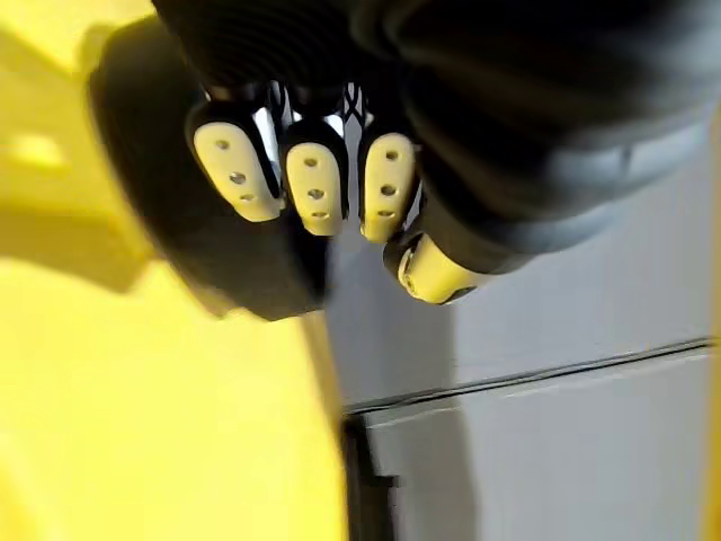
Not the pixel distance, the real one: how far is the surface at <279, 147> from the surface at <478, 352>? (in cm) A rough figure will do. Around 86 cm.
Determine whether the surface at <532, 338> or the surface at <279, 147> is closer to the camera. The surface at <279, 147>.
When you look at this photo, can you tell me which of the two, the surface at <416, 124> or the surface at <478, 352>, is positioned farther away from the camera that took it? The surface at <478, 352>.
Quick one: the surface at <207, 347> nearer the lens than the surface at <436, 330>? Yes.
Guess how far the surface at <339, 335> is from the lens. (in cm) A rough figure will do. Around 80 cm.
Estimate the distance that separates the surface at <436, 330> and the surface at <532, 338>. (in cm) A rough figure will do. Around 26 cm.
